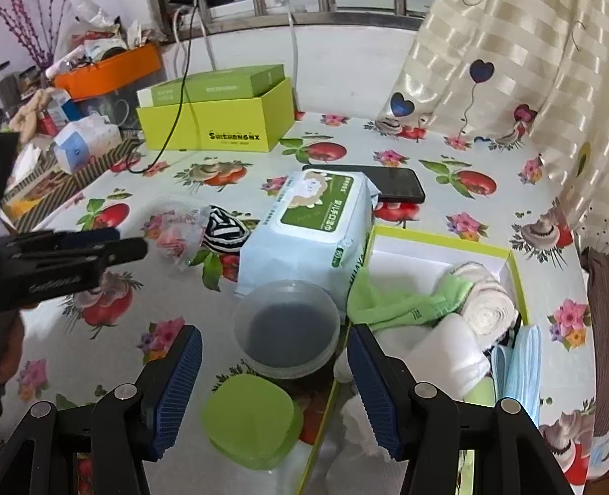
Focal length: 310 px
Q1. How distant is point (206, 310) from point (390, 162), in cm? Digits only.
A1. 34.5

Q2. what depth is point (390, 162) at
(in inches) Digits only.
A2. 17.7

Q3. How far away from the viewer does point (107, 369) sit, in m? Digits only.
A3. 0.220

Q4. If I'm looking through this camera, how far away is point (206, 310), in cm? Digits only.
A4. 26.8

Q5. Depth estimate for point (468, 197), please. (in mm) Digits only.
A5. 382

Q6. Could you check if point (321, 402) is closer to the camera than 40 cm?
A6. Yes.

